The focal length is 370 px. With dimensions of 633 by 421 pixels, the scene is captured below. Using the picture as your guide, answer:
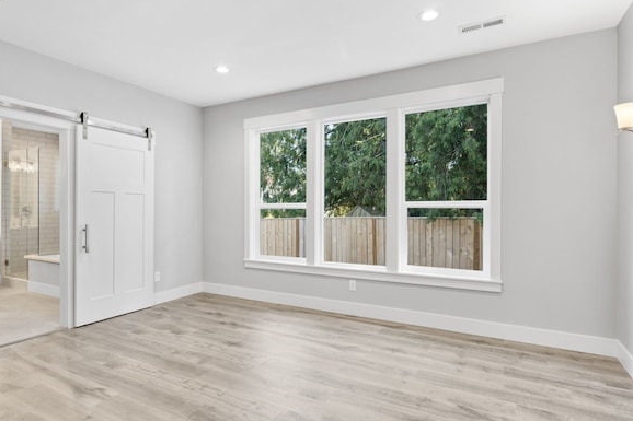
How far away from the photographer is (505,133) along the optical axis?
3591 millimetres

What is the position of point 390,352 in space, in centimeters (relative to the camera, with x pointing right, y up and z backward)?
(64, -123, -318)

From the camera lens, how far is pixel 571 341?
331 cm

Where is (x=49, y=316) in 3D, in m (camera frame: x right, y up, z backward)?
(-3.14, -1.25, -4.21)

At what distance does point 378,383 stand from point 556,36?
3329 millimetres

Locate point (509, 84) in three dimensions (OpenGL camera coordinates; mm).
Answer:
(1824, 1190, -3576)

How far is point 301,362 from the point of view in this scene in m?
2.97

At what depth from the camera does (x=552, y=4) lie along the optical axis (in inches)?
112

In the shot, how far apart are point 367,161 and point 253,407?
9.78 ft

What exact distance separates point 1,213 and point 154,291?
11.7ft

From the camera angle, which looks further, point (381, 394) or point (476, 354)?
point (476, 354)

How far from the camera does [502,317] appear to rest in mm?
3573

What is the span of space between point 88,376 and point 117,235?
196cm

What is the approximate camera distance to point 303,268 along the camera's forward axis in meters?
4.66

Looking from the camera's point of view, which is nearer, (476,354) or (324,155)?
(476,354)

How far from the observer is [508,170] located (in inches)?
141

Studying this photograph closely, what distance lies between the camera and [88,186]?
12.9 feet

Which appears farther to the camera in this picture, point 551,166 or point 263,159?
point 263,159

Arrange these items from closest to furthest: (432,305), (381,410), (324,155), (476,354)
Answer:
(381,410) < (476,354) < (432,305) < (324,155)

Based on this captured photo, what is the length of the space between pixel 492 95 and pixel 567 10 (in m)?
0.87

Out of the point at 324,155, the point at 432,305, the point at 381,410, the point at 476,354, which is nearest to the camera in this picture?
the point at 381,410

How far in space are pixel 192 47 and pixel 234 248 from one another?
8.93 feet

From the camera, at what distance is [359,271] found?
428cm
